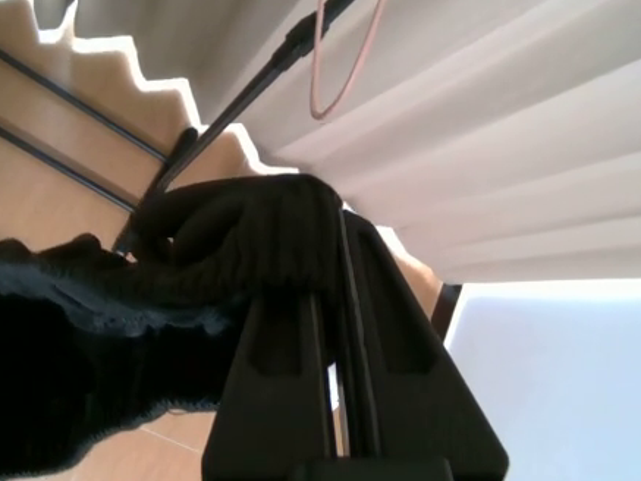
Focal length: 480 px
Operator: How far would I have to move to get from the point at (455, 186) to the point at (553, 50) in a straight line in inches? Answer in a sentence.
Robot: A string stretched from the point at (455, 186) to the point at (553, 50) would measure 17.6 in.
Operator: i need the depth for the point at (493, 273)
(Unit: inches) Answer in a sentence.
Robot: From the viewpoint of this photo, the point at (493, 273) is 58.4 in away.
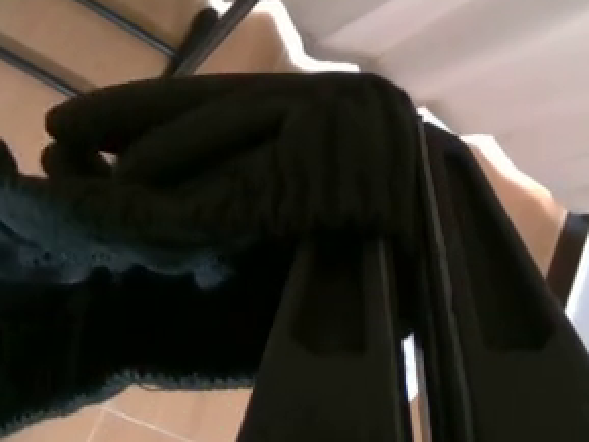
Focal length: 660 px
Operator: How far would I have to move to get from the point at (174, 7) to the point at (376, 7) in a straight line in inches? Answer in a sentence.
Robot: A string stretched from the point at (174, 7) to the point at (376, 7) would measure 17.0 in.
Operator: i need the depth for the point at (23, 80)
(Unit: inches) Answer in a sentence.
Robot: From the viewpoint of this photo, the point at (23, 80) is 47.4 in away.
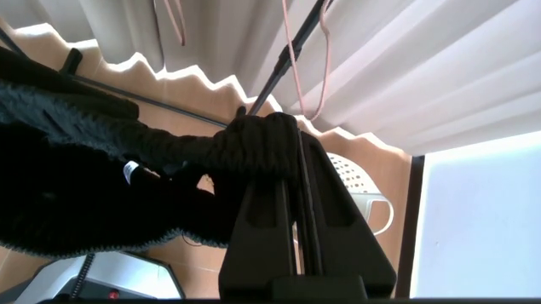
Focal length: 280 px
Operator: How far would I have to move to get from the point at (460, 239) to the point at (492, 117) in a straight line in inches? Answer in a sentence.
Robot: A string stretched from the point at (460, 239) to the point at (492, 117) would measure 20.8 in.
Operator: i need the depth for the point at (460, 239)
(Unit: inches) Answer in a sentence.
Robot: From the viewpoint of this photo, the point at (460, 239) is 46.5 in away.
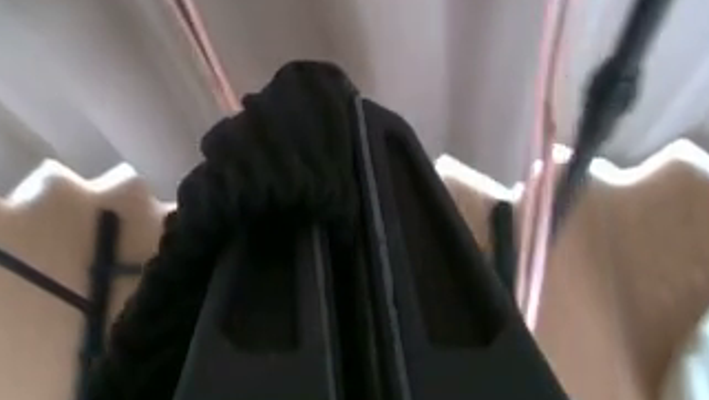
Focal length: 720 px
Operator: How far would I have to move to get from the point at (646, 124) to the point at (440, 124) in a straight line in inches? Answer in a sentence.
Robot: A string stretched from the point at (646, 124) to the point at (440, 124) would measure 11.8 in.
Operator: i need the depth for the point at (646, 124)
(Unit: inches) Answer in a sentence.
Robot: From the viewpoint of this photo, the point at (646, 124) is 43.9 in away.
